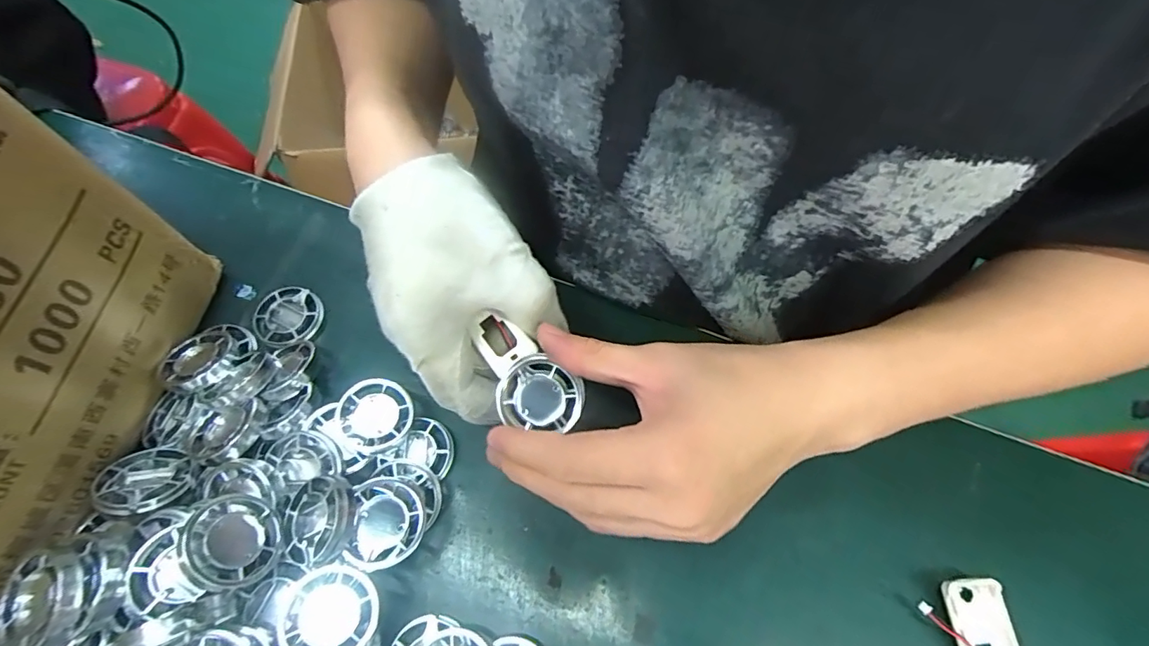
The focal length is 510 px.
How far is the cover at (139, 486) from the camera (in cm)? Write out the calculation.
Endpoints: (91, 505), (195, 461)
True span ≈ 5.5 cm
Span in pixels = √((195 - 91)² + (505 - 461)²) = 113 px
Depth = focal length × true span / span in pixels = 510 × 5.5 / 113 = 24.8 cm
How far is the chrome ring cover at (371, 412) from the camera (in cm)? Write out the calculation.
Endpoints: (337, 413), (415, 413)
True span ≈ 4.1 cm
Span in pixels = 415 - 337 = 78 px
Depth = focal length × true span / span in pixels = 510 × 4.1 / 78 = 26.8 cm
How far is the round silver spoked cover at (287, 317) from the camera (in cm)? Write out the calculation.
Endpoints: (251, 319), (324, 319)
True span ≈ 4.4 cm
Span in pixels = 324 - 251 = 73 px
Depth = focal length × true span / span in pixels = 510 × 4.4 / 73 = 30.7 cm
